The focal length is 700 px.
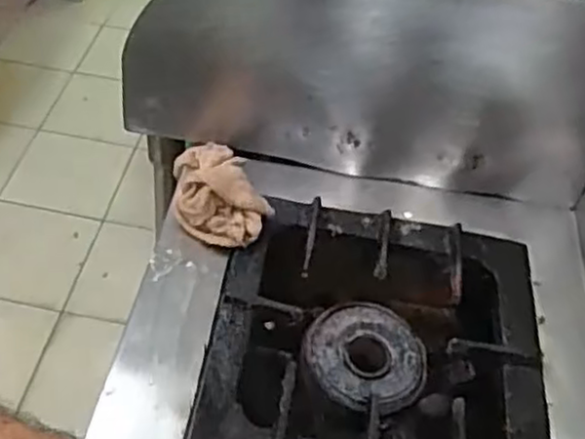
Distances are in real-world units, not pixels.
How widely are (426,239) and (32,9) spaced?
2.285 metres

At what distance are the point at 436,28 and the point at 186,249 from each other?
343mm

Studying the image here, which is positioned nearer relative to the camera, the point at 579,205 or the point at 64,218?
the point at 579,205

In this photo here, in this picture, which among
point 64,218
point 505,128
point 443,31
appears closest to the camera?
point 443,31

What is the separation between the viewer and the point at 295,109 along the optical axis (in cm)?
79.5

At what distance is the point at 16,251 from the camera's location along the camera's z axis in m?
1.814

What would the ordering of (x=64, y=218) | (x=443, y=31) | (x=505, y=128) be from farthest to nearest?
(x=64, y=218)
(x=505, y=128)
(x=443, y=31)

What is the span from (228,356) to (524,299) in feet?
1.021

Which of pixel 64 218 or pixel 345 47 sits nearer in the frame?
pixel 345 47

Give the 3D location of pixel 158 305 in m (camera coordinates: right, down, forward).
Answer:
(-0.136, 0.087, 0.703)

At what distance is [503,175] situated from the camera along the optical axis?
831 mm

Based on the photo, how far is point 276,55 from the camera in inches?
29.49

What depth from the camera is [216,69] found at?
0.768 meters

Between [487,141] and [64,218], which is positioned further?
[64,218]

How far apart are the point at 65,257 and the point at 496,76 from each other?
4.504ft

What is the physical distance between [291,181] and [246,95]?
0.121m

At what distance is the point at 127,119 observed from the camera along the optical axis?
32.46 inches

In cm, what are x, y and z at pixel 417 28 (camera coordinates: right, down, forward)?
(12.3, -19.1, 71.0)

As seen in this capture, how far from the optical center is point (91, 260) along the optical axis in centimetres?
180.2

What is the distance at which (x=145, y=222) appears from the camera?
1881 millimetres

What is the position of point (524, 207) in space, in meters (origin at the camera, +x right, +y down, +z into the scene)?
(0.268, -0.016, 0.851)

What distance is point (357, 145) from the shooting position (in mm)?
822

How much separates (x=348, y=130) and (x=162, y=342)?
0.321m
